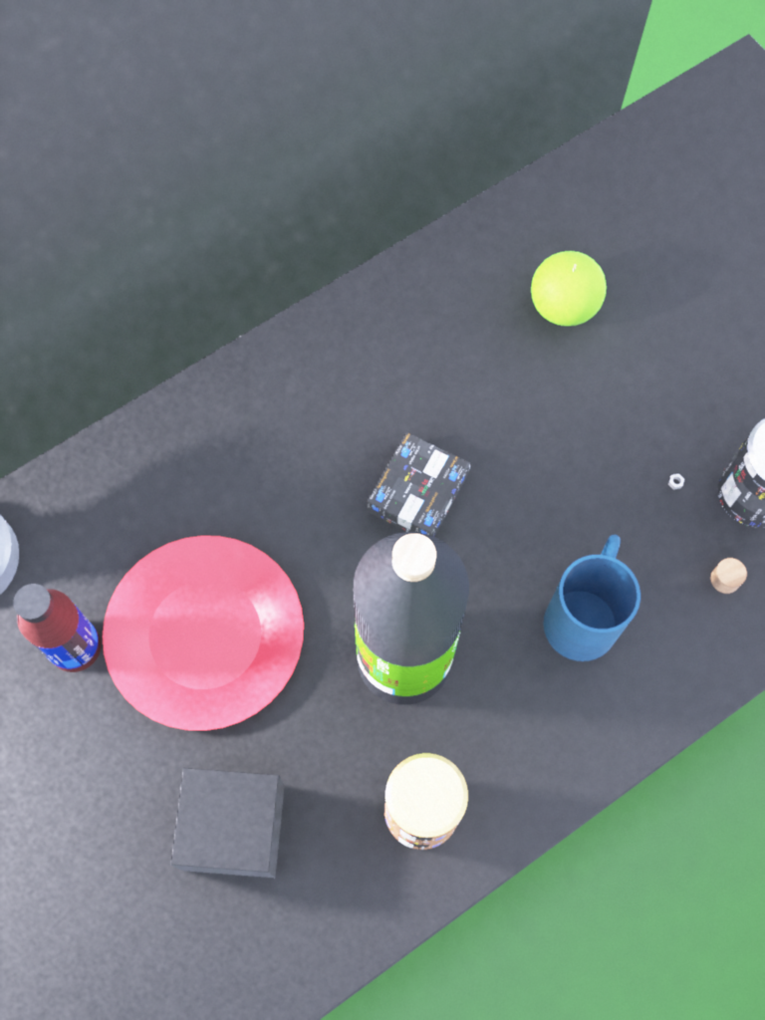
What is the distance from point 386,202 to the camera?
1.546 meters

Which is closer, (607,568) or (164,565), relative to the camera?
(607,568)

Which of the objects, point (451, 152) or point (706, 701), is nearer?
point (706, 701)

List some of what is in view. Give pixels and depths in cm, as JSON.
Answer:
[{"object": "cylinder", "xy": [728, 576], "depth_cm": 114.7}, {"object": "plate", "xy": [202, 633], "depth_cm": 114.3}]

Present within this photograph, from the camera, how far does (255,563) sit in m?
1.157

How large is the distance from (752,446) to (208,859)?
23.51 inches

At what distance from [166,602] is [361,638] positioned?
250 millimetres

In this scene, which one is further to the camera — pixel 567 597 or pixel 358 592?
pixel 567 597

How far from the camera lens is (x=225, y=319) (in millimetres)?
1541

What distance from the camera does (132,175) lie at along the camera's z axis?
120.3 centimetres

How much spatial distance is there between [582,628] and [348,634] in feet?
0.753

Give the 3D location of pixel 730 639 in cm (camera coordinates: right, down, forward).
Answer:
(32.8, 12.3, 114.8)

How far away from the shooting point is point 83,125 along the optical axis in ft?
3.618

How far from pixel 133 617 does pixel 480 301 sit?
0.481 m

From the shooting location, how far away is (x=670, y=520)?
1.190 m

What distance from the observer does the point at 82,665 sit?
1.122 meters

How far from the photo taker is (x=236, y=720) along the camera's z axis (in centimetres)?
110.2

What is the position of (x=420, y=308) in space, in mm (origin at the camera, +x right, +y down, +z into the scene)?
(40, -210, 1270)
